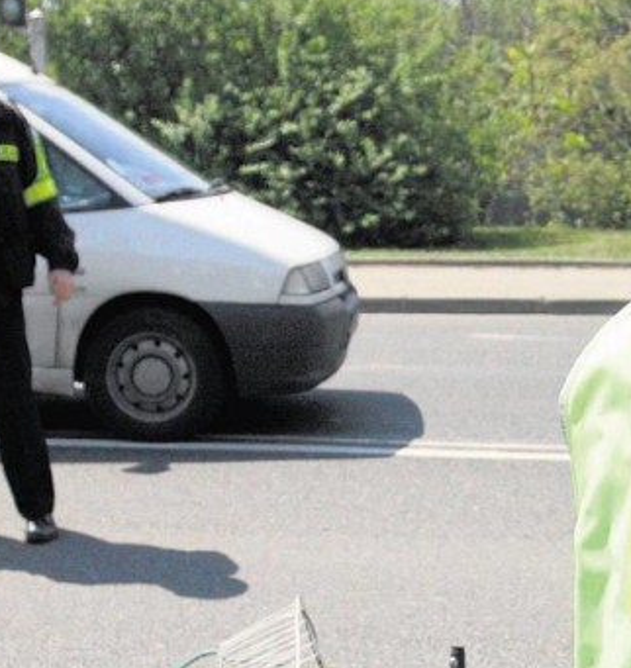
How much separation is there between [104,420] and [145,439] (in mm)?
244

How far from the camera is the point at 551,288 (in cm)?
1614

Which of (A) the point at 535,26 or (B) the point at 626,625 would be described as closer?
(B) the point at 626,625

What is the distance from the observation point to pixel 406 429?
914cm

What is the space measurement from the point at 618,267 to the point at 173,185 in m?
9.48

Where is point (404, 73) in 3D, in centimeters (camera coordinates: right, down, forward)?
(104, -305, 2195)

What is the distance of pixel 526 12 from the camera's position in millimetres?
37064

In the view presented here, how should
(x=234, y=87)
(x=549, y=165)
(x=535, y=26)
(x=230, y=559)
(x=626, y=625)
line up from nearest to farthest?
(x=626, y=625) < (x=230, y=559) < (x=234, y=87) < (x=549, y=165) < (x=535, y=26)

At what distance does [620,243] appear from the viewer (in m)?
20.8

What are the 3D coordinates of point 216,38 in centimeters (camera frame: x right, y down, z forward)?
(-117, -349, 2217)

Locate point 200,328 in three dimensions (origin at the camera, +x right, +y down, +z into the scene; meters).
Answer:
(-0.56, -0.03, 9.03)

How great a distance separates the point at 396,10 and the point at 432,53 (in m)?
0.70

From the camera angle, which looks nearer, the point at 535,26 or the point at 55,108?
the point at 55,108

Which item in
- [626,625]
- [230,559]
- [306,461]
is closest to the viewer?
[626,625]

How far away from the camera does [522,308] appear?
15.5 m

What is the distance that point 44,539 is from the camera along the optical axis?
6.88 meters

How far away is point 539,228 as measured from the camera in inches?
984

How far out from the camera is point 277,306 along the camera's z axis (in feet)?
29.3

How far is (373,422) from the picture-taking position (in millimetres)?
9380

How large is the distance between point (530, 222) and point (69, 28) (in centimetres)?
911

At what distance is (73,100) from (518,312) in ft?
21.3

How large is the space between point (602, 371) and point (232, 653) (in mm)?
2997

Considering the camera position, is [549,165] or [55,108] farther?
[549,165]
